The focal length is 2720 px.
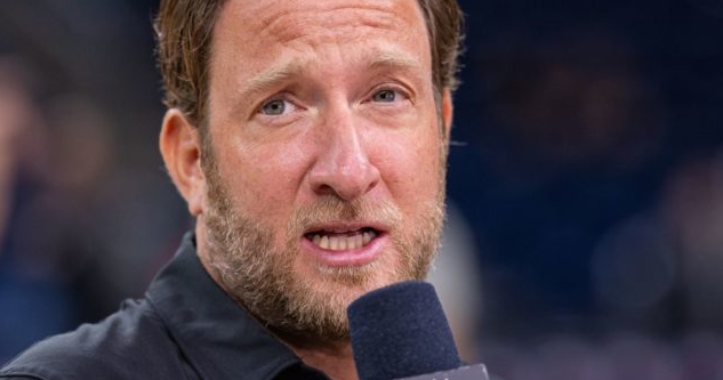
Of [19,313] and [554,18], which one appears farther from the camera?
[554,18]

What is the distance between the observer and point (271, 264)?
127 inches

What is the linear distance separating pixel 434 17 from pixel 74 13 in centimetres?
609

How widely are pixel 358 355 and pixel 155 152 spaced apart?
22.2 feet

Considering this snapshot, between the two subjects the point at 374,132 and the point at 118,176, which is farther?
the point at 118,176

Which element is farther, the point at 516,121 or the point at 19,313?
the point at 516,121

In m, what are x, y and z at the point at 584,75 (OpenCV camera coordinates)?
(1.02, -0.52, 12.45)

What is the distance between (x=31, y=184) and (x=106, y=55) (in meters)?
2.02

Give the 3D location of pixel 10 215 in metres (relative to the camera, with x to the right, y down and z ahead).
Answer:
(-0.96, 0.07, 7.43)

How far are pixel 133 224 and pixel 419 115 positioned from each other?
17.5 feet

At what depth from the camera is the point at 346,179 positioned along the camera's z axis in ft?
10.2

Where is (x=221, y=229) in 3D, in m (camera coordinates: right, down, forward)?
(-0.17, 0.05, 3.37)

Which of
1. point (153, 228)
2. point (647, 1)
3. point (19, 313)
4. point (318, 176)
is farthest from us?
point (647, 1)

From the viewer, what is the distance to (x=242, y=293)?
3341mm

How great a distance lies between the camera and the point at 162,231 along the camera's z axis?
870cm

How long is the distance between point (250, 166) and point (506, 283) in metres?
7.77

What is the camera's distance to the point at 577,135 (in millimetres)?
12218

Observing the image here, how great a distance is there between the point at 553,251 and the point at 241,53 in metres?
8.19

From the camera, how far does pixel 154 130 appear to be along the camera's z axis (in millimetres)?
9360

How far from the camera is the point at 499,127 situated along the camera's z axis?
1241 centimetres

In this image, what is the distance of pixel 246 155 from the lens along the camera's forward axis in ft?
10.8

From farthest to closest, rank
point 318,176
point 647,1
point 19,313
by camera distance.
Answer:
1. point 647,1
2. point 19,313
3. point 318,176

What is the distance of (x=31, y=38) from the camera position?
8.64 m
